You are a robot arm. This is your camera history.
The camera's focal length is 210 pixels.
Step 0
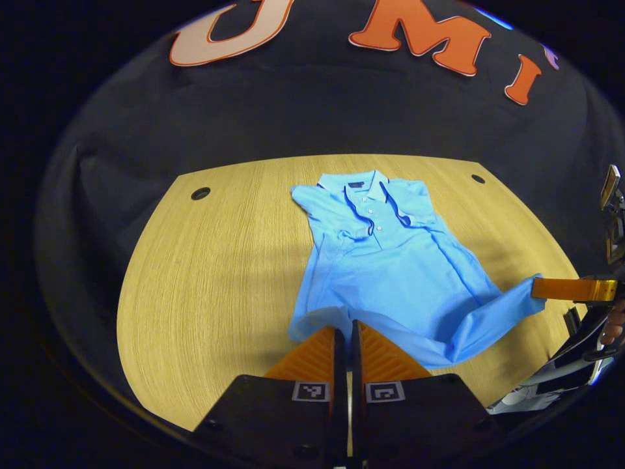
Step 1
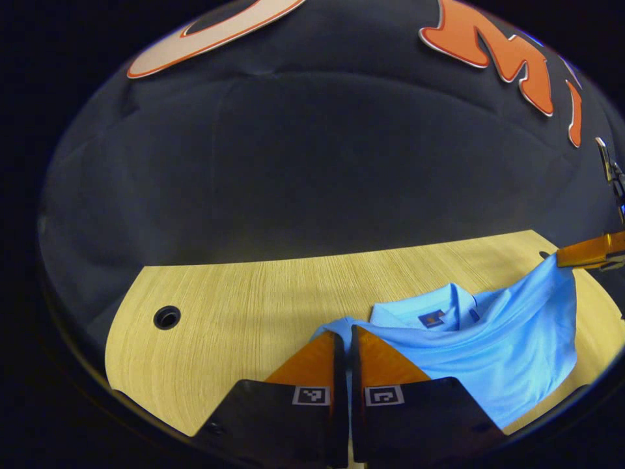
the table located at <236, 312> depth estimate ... 28.0 cm
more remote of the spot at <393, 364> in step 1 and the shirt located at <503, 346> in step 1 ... The shirt located at <503, 346> in step 1
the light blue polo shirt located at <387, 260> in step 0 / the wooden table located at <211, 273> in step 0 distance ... 30.2 cm
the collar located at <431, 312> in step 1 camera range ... 24.4 cm
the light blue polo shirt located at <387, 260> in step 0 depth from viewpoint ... 32.2 cm
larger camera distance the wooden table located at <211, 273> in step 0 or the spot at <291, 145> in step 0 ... The spot at <291, 145> in step 0
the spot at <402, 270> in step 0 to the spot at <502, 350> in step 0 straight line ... 25.2 cm
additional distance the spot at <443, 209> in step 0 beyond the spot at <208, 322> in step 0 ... 14.4 cm
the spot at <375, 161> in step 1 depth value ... 22.8 cm
